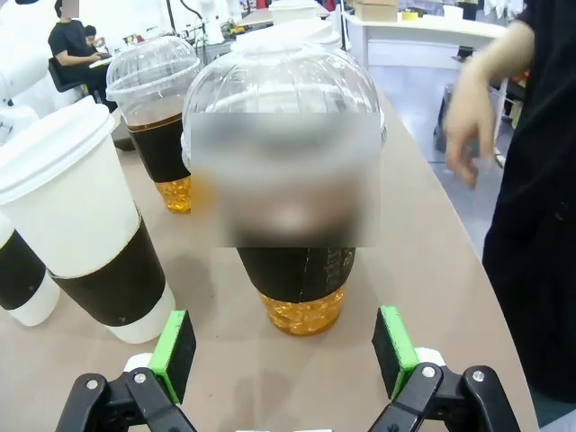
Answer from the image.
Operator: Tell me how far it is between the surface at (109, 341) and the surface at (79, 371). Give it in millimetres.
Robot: 37 millimetres
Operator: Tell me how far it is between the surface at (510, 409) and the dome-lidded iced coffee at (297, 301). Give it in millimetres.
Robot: 129 millimetres
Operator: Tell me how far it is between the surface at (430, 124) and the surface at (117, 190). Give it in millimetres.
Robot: 2621 millimetres
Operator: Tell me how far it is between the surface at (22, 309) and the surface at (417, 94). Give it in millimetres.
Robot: 3325 millimetres
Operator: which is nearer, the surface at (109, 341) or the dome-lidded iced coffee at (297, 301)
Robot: The dome-lidded iced coffee at (297, 301)
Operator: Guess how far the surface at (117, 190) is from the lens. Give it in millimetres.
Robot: 164 millimetres
